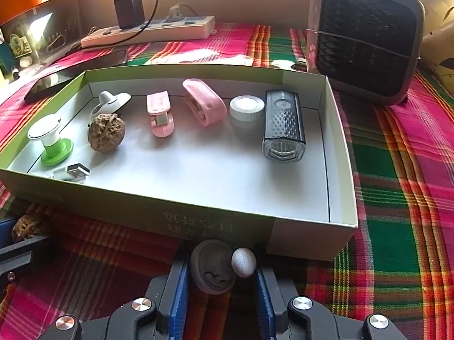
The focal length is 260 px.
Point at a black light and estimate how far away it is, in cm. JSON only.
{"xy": [283, 128], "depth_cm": 15.9}
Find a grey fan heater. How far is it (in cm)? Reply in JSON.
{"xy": [366, 41], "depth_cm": 18.0}
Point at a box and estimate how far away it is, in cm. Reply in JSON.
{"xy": [179, 220], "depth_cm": 11.8}
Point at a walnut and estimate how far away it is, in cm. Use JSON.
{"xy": [26, 227], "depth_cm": 12.0}
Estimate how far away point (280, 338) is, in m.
0.069
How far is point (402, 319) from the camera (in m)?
0.099
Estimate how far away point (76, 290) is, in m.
0.120
